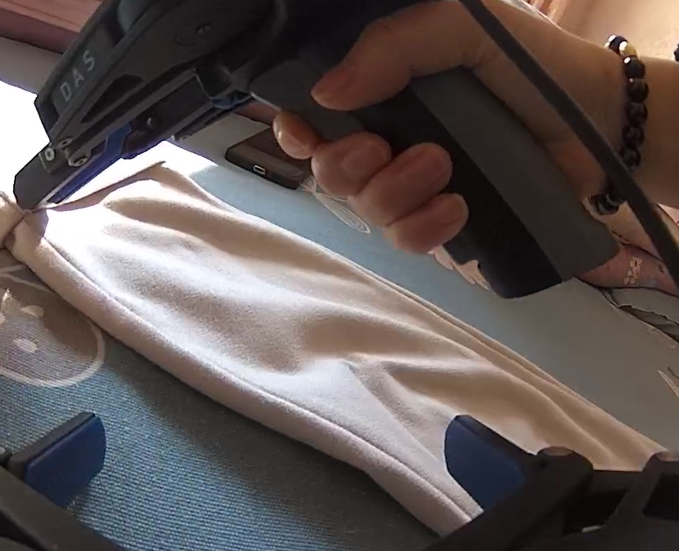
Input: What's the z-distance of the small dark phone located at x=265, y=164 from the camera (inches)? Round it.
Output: 19 inches
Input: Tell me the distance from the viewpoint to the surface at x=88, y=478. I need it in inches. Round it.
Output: 5 inches
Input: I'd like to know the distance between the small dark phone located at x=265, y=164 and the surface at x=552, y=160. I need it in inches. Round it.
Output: 13 inches
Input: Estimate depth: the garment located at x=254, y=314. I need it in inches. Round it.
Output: 10 inches
